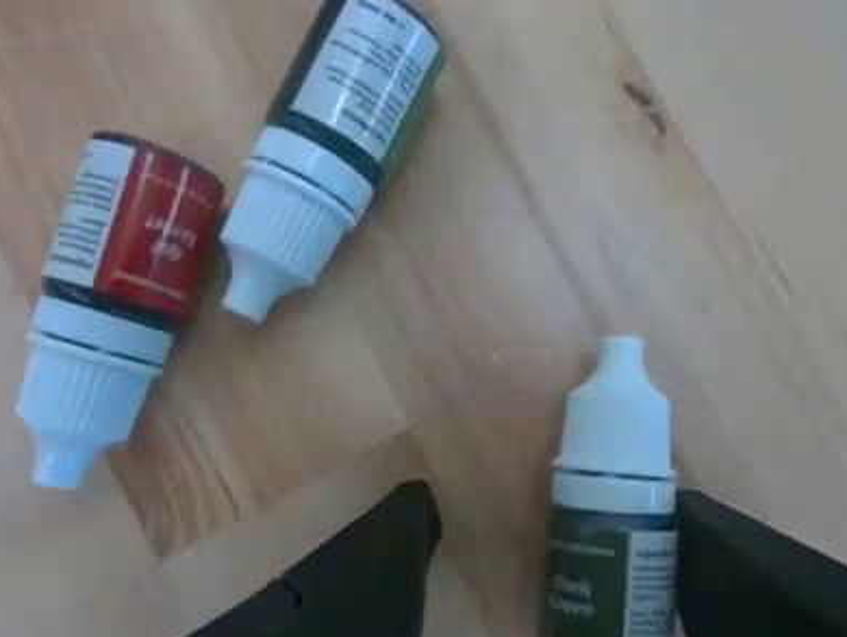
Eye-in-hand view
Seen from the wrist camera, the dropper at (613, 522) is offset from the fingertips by 0.6 cm right.
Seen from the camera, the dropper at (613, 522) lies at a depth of 8.8 cm.
